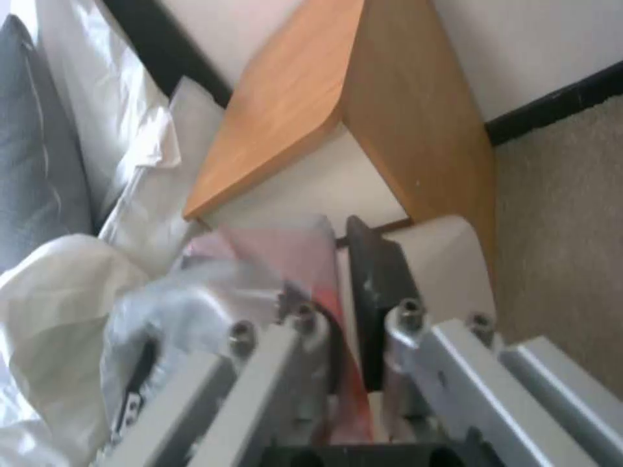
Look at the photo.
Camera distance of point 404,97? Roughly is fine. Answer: around 426 mm
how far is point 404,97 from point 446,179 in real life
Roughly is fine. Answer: around 130 mm
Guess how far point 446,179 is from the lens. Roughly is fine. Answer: around 490 mm
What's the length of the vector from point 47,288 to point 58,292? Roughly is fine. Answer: around 13 mm
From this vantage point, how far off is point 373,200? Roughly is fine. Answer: around 420 mm
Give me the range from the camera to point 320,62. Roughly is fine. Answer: around 410 mm
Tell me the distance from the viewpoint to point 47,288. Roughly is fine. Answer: around 418 mm
